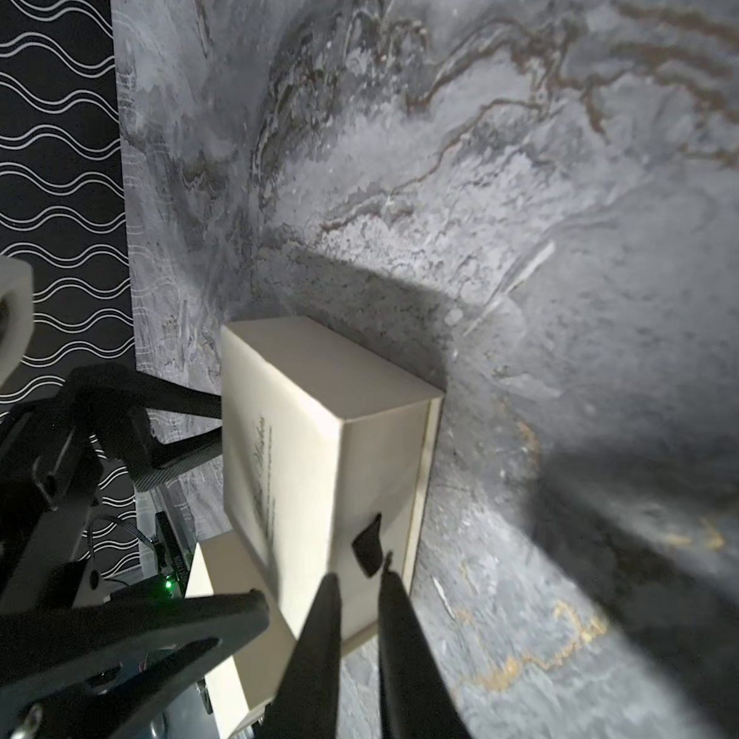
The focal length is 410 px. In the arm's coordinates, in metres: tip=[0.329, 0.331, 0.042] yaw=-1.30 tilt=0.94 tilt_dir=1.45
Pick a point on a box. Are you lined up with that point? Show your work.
Box: pixel (329, 419)
Where the gripper would land if lowered straight down: (463, 542)
Error right in the image: about -0.012 m
Error up in the image: about 0.036 m
Image right, in the arm's axes = (cos(yaw), sin(yaw)) = (cos(-1.30), sin(-1.30)) = (0.267, -0.964)
Image up, in the arm's axes = (-sin(yaw), cos(yaw)) = (0.964, 0.267)
Move = error right * image right + error up * image up = -0.012 * (0.267, -0.964) + 0.036 * (0.964, 0.267) = (0.032, 0.021) m
Target = tip + move = (0.329, 0.331) + (0.032, 0.021) = (0.361, 0.352) m
Distance to move = sqrt(0.032^2 + 0.021^2) = 0.038 m
Lined up (within 0.02 m)? 0.038 >= 0.02, so no
